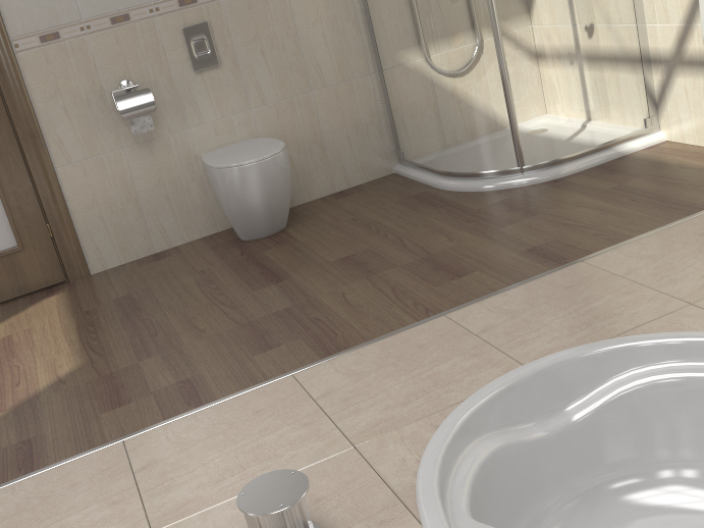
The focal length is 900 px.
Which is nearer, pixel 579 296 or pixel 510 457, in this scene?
pixel 510 457

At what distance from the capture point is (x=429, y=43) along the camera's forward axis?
12.3 ft

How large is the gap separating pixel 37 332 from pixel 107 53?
4.04 ft

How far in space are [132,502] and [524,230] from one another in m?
1.73

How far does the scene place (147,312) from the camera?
339 centimetres

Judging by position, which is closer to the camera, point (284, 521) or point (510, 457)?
point (284, 521)

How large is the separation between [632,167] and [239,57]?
1766 millimetres

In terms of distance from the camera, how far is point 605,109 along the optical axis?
378 cm

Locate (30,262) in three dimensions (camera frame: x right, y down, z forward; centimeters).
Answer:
(-141, -1, 393)

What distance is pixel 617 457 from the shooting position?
2334 millimetres

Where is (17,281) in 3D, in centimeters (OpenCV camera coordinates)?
(-146, 8, 394)

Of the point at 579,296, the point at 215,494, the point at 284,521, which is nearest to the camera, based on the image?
the point at 284,521

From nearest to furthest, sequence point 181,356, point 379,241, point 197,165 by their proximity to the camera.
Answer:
point 181,356
point 379,241
point 197,165

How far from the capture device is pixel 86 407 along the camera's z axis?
273 cm

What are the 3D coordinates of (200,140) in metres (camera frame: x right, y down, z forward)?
(-0.69, -0.56, 4.06)

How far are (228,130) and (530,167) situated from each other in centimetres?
136

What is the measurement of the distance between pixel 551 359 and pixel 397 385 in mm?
404

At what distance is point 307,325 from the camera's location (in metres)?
2.92

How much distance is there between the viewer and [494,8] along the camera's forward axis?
3545mm

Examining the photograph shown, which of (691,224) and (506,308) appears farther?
(691,224)

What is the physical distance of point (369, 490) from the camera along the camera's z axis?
1.98m

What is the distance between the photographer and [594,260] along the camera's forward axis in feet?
9.41

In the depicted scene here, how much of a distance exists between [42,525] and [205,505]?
0.41 m
